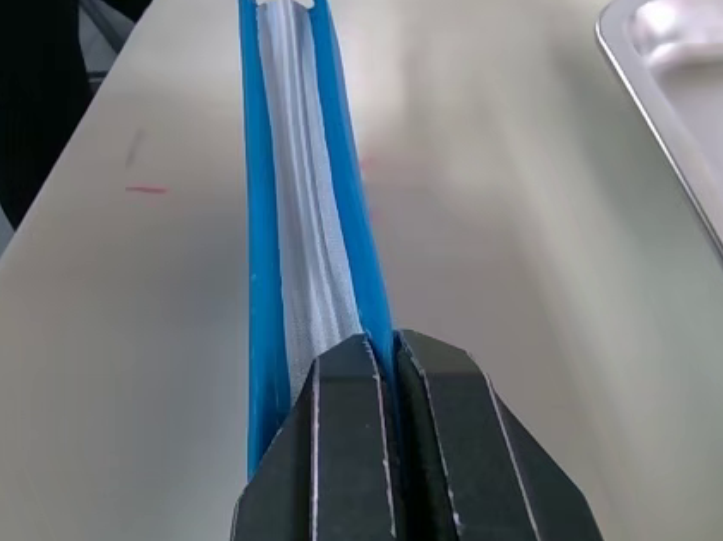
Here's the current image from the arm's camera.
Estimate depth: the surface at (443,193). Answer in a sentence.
The distance from the camera to the surface at (443,193) is 25.7 centimeters.
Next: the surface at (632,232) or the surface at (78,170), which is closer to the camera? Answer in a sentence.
Comparing the surface at (632,232) and the surface at (78,170), the smaller distance from the camera belongs to the surface at (632,232).
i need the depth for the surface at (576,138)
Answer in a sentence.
The range from the camera to the surface at (576,138) is 27.7 centimeters.
